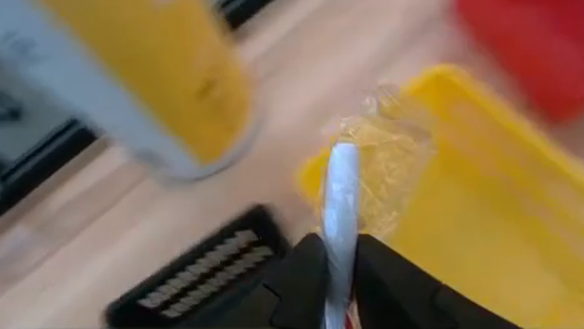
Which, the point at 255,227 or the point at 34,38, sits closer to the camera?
the point at 34,38

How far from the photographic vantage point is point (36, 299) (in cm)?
30.2

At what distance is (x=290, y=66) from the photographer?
339mm

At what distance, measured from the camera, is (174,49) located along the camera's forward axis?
0.704 feet

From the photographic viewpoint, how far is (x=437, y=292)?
0.227ft

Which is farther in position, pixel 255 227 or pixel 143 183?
pixel 143 183

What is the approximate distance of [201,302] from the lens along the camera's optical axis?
239 millimetres

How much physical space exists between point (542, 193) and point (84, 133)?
34.3 centimetres

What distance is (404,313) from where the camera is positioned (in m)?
0.064

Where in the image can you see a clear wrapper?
(337,208)

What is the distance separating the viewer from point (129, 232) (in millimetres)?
308

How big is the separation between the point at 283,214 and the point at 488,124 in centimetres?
14.3

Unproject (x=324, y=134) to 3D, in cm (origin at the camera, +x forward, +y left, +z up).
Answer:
(30.4, -2.4, 2.2)

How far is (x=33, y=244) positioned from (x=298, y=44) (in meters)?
0.270

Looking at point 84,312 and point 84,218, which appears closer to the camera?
point 84,312

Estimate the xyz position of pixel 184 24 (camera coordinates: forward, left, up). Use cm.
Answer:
(21.5, 5.6, 7.2)

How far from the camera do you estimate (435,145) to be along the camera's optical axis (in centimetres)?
27.5

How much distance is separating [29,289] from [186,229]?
0.132 m
